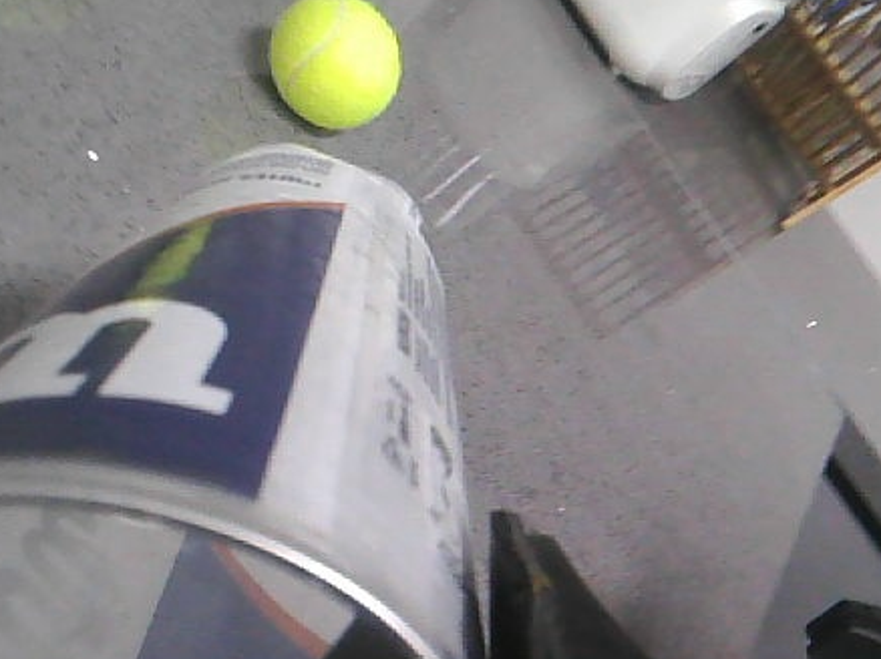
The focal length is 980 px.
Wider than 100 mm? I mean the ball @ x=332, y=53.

no

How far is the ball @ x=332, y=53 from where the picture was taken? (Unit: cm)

48.0

